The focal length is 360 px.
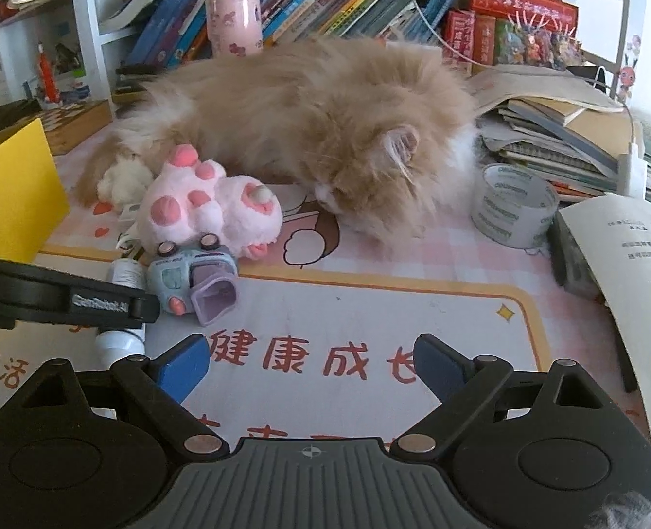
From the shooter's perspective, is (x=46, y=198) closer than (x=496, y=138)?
Yes

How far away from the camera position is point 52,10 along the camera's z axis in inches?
24.68

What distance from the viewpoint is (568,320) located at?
0.233 metres

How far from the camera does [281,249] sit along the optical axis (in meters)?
0.290

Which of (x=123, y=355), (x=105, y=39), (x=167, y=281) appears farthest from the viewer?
(x=105, y=39)

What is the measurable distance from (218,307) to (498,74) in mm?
450

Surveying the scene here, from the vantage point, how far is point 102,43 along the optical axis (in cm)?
49.1

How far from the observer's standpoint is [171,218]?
0.708 feet

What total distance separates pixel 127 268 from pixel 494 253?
0.290m

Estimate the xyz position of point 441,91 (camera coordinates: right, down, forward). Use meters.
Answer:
(0.105, -0.153, 0.287)

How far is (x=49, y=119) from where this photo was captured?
0.483 m

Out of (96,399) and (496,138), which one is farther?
(496,138)

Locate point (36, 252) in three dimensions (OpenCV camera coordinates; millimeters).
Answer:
(-288, -10, 279)

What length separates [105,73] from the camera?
528 millimetres

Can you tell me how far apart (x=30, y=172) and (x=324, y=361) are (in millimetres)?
325

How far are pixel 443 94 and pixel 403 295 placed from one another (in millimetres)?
182

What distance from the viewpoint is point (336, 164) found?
0.279 meters

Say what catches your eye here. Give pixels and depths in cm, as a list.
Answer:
- long-haired ginger cat (323, 133): 28.3 cm
- bookshelf (323, 11): 49.5 cm
